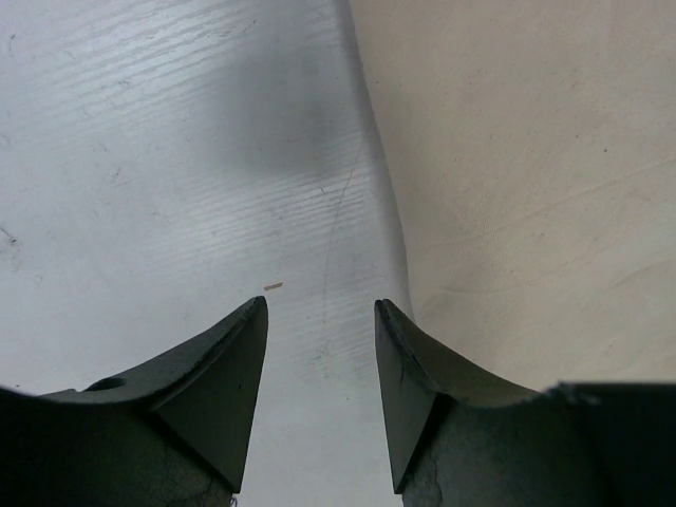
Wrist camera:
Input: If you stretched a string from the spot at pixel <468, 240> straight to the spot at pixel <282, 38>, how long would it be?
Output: Roughly 13.5 cm.
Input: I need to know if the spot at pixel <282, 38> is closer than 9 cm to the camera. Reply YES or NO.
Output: NO.
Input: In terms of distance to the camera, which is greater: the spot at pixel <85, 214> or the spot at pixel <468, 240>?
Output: The spot at pixel <468, 240>.
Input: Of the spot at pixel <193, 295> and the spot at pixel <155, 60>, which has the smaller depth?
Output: The spot at pixel <155, 60>.
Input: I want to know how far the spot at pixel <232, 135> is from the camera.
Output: Roughly 18.1 cm.
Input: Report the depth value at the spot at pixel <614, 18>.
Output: Roughly 17.7 cm.
